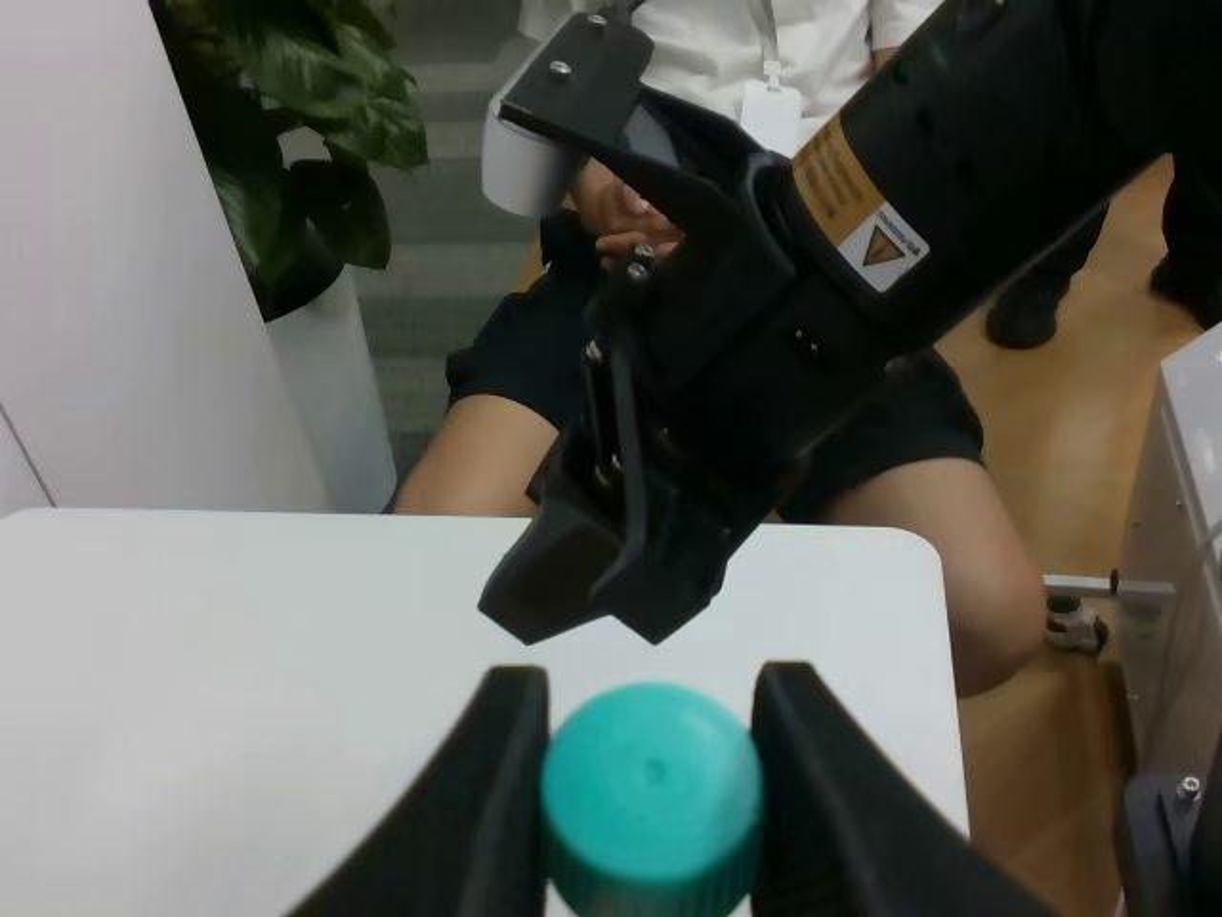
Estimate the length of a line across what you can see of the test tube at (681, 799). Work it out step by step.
True size ≈ 2.0 cm
Endpoints: (541, 799), (760, 799)
Size in the image = 760 - 541 = 219 px
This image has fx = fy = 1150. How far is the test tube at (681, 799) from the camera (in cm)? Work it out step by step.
Depth = focal length × true size / size in the image = 1150 × 2.0 / 219 = 10.5 cm
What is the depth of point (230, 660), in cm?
60.9
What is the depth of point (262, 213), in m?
1.393
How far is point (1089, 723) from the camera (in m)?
1.495
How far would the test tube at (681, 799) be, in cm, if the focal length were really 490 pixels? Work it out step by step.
Depth = focal length × true size / size in the image = 490 × 2.0 / 219 = 4.5 cm
